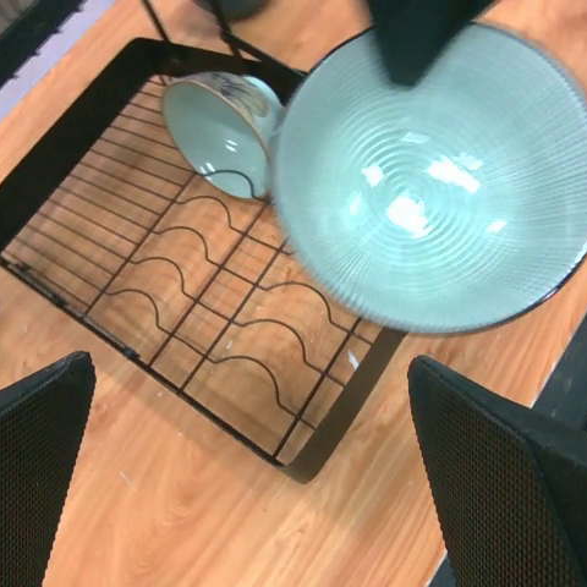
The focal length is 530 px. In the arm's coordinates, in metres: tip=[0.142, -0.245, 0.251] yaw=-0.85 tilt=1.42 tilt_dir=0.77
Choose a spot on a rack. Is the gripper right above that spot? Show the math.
Rack: pixel (157, 257)
Going straight down, the gripper lands at: (368, 509)
Offset right in the image ≈ -0.173 m
Offset up in the image ≈ 0.227 m
Image right, in the arm's axes = (cos(yaw), sin(yaw)) = (cos(-0.85), sin(-0.85)) = (0.660, -0.751)
Image up, in the arm's axes = (-sin(yaw), cos(yaw)) = (0.751, 0.660)
Move = offset right × image right + offset up × image up = -0.173 × (0.660, -0.751) + 0.227 × (0.751, 0.660) = (0.056, 0.280) m
Goal = tip + move = (0.142, -0.245) + (0.056, 0.280) = (0.198, 0.035) m
Distance to move = √(0.056² + 0.280²) = 0.286 m
Lined up (within 0.02 m)? 0.286 ≥ 0.02, so no
